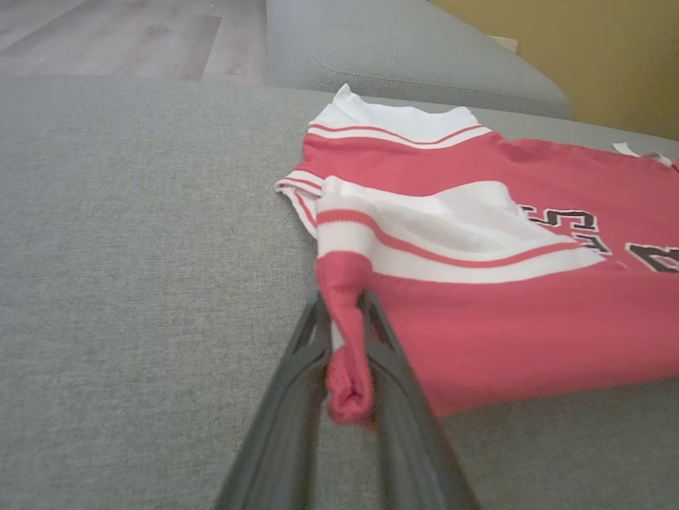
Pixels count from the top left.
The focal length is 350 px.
Where along the depth axis is the spot at column 35, row 137, counting from the camera? I need it in inches.
Answer: 9.1
Where along the depth axis is the spot at column 632, row 68, counting from the camera? I need it in inches.
Answer: 24.7
Where along the depth axis is the spot at column 604, row 50, counting from the camera? I need it in inches.
Answer: 26.7
Where along the depth axis is the spot at column 328, row 461, counting from the camera? I need it in inches.
Answer: 4.8
Where along the depth axis is the spot at column 572, row 44, counting from the camera? I need it in inches.
Answer: 29.4
Where along the depth axis is the spot at column 138, row 37, counting from the camera? I need it in inches.
Answer: 60.0
Find the depth of the spot at column 160, row 449. I need it in inches.
Answer: 4.5
Measure the spot at column 35, row 137 to the spot at column 138, row 37, straight line. I need it in inches.
Answer: 66.9
